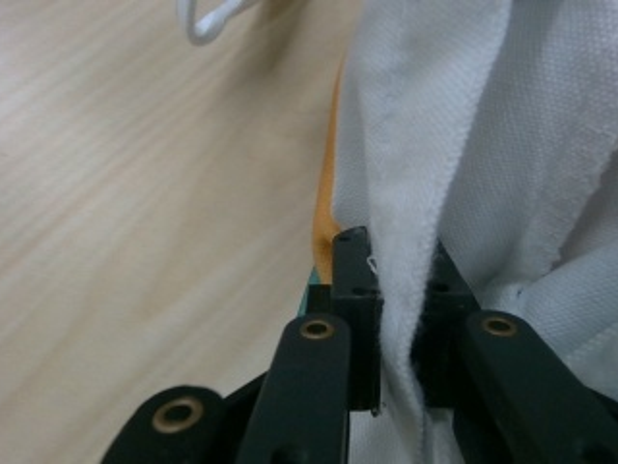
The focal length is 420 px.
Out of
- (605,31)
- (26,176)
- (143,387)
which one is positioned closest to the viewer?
(605,31)

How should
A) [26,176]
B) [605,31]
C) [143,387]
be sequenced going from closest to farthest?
[605,31] < [143,387] < [26,176]

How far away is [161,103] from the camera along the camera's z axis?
18.1 cm

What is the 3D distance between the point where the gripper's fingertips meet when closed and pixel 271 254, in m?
0.040

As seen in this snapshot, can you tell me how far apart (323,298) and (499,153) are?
49 millimetres

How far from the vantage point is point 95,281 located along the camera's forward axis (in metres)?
0.143

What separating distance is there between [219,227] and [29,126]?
10.6 centimetres

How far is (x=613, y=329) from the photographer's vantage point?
85 millimetres

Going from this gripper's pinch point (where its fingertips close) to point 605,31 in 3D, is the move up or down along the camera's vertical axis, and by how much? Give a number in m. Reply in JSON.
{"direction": "up", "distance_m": 0.045}

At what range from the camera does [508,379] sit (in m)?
0.056

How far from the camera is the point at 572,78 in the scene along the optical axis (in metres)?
0.078

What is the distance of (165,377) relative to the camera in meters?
0.123

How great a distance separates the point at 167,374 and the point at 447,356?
0.272 feet

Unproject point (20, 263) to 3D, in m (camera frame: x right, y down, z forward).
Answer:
(-0.098, 0.011, 0.153)

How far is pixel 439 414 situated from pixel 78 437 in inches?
3.91

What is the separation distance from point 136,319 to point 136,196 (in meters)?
0.048

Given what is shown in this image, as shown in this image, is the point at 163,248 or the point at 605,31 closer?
the point at 605,31

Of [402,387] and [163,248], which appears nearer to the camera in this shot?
[402,387]

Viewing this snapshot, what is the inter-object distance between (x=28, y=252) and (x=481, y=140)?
0.502 feet

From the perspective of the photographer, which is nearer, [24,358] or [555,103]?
[555,103]

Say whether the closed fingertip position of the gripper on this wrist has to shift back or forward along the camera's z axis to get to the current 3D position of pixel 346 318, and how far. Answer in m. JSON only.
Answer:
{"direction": "back", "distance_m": 0.033}

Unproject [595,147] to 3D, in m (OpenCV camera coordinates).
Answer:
(0.059, -0.017, 0.080)

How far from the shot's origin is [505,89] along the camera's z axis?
0.264 ft

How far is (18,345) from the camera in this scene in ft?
0.450

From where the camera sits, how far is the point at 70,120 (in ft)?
0.606

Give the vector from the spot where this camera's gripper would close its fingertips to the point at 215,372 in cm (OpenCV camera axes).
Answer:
(-4.6, 3.2, 0.9)

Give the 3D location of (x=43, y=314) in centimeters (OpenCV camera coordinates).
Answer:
(-8.4, 2.6, 14.1)
